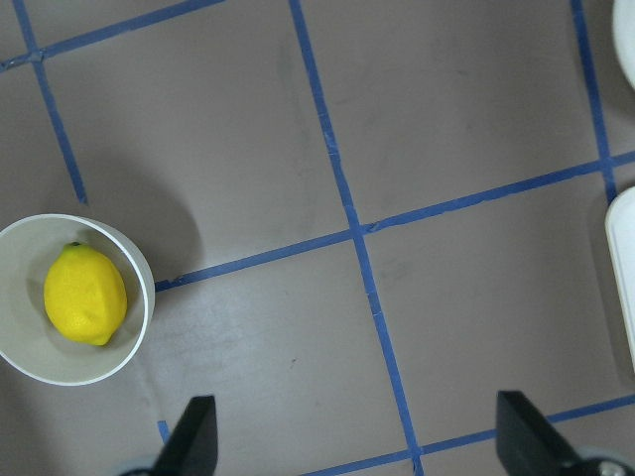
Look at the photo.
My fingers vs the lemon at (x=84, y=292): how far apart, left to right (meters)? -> 0.217m to the left.
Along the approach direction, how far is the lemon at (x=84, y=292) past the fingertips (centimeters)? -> 23.9cm.
